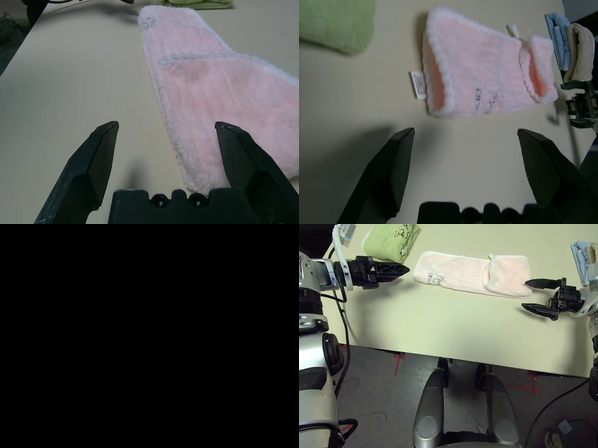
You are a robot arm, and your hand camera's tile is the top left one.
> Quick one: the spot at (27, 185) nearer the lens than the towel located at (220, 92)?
yep
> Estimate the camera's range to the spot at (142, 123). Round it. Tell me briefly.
About 0.18 m from the camera.
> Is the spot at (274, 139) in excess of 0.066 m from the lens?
yep
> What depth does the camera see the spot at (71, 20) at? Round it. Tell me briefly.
Maybe 0.38 m.
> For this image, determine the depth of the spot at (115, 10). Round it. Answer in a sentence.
It's about 0.42 m away.
